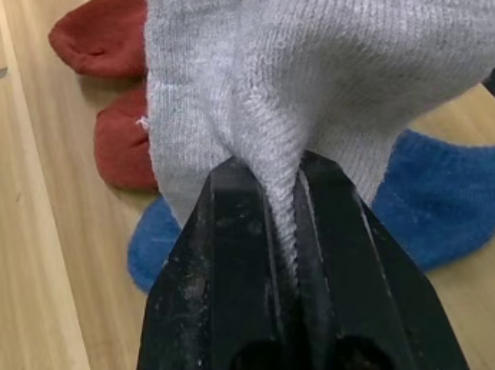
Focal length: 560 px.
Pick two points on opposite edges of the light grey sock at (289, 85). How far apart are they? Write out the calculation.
Real size ≈ 6.1 cm
Endpoints: (147, 88), (480, 81)
Size in the image = sqrt((480 - 147)^2 + (88 - 81)^2) = 333 px
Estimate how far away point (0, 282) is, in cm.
27.8
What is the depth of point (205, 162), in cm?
10.2
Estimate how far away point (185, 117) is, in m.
0.106
